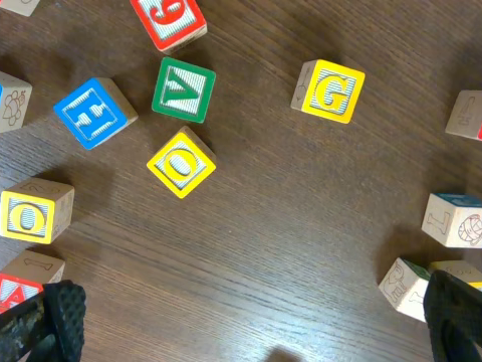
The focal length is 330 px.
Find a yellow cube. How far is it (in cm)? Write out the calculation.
Pixel: (182, 162)
Edge pixels: (166, 145), (200, 181)
Size in pixels = √((200 - 166)² + (181 - 145)²) = 50 px
Real size ≈ 2.9 cm
Depth = focal length × real size / size in pixels = 330 × 2.9 / 50 = 19.1 cm
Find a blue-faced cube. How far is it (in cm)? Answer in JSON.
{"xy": [95, 111], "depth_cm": 18.0}
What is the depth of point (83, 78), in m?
0.204
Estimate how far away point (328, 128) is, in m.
0.226
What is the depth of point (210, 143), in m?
0.222
